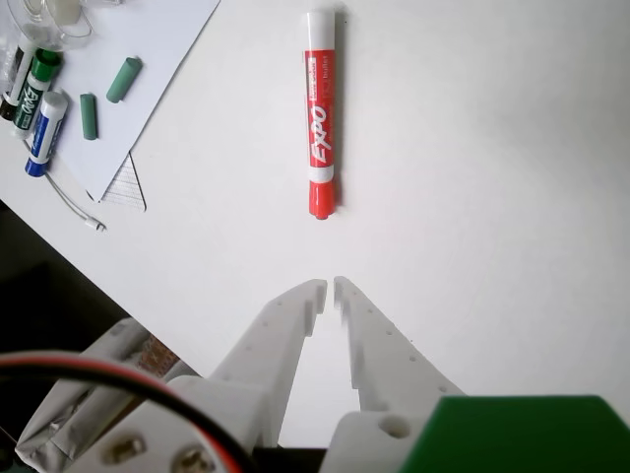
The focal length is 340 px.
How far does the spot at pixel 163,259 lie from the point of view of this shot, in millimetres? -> 340
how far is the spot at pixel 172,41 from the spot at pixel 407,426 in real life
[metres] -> 0.244
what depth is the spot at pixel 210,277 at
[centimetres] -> 32.4
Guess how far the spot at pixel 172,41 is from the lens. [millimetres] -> 216
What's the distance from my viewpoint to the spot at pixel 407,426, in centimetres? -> 6.8
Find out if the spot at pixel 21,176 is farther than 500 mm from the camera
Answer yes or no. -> No
